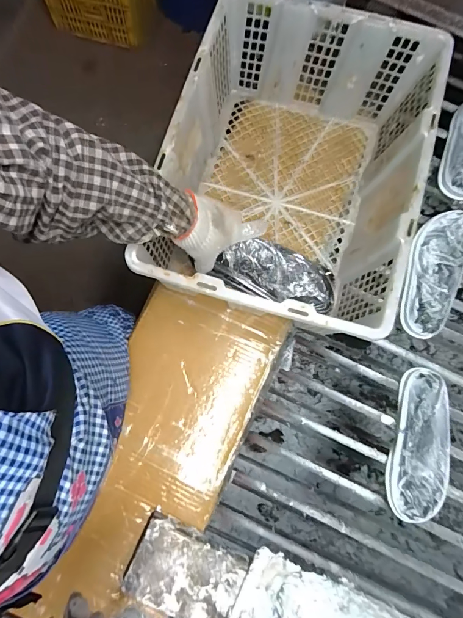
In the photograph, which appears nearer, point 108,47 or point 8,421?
point 8,421

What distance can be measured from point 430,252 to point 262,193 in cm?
33.8

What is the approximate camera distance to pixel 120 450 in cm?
54.2

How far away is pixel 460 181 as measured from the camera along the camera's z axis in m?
0.743

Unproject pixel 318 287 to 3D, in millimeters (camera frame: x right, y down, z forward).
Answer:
(140, -35, 598)

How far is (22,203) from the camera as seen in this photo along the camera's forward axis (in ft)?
0.924

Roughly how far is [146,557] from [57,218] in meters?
0.482

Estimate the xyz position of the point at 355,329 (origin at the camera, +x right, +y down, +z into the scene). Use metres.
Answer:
(0.152, 0.026, 0.452)

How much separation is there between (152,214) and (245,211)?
270mm

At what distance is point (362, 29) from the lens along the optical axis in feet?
1.888

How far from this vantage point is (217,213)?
1.636ft

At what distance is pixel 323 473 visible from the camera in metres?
0.621

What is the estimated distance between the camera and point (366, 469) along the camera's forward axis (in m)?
1.151

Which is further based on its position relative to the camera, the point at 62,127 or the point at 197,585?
the point at 197,585

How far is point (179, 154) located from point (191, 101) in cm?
7.7

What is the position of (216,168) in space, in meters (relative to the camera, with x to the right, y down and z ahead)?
(-0.031, -0.262, 0.670)

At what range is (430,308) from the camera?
2.232 ft

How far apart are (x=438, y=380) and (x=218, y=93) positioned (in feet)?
2.160

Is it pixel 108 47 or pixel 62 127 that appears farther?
pixel 108 47

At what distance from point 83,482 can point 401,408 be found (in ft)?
1.755

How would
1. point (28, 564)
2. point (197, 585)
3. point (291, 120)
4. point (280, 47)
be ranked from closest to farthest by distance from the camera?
point (28, 564) < point (197, 585) < point (280, 47) < point (291, 120)

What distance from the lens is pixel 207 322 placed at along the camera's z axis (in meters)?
0.599

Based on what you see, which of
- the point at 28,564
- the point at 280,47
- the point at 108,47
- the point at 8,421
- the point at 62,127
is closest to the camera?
the point at 8,421
